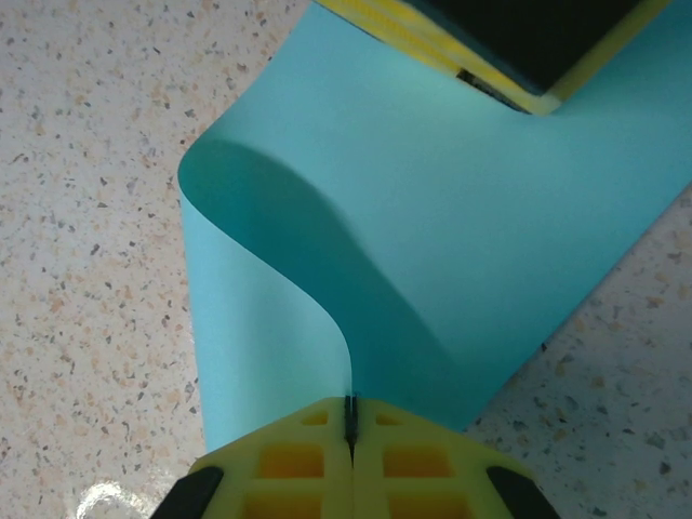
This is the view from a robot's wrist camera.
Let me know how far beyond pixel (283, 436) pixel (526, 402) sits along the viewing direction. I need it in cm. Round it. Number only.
2
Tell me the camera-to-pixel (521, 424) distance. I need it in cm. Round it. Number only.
10
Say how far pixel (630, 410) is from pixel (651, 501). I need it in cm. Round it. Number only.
2
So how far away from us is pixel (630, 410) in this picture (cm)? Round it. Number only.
9
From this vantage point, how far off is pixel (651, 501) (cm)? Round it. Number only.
9
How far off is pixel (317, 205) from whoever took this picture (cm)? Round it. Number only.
11
